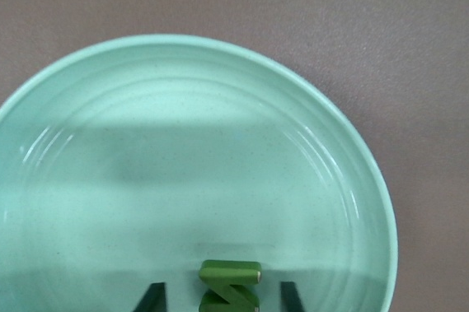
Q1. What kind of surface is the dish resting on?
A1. It is resting on a plain brownish-grey surface.

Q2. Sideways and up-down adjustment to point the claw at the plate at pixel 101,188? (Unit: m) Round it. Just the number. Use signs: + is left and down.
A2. +0.06, -0.06

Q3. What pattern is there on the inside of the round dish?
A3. Faint concentric rings

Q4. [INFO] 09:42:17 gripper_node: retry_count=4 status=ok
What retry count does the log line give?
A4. The log line gives a retry count of 4.

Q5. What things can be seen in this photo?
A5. There is a mint green plate with a dark green letter-shaped piece on it, and two dark gripper tips at the bottom edge.

